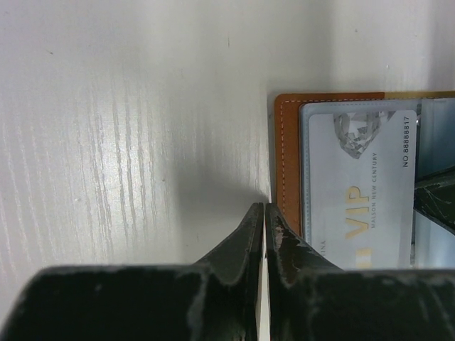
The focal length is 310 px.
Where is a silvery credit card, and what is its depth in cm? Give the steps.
Location: (358, 134)
Edges: (302, 185), (413, 183)
Span in pixels = √((413 − 302)² + (185 − 183)²) = 111 px
Physical span ≈ 5.7 cm
Distance from the camera = focal length × physical span ÷ span in pixels = 310 × 5.7 ÷ 111 = 15.9 cm
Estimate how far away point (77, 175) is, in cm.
12.9
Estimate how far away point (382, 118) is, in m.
0.148
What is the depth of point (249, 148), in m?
0.146
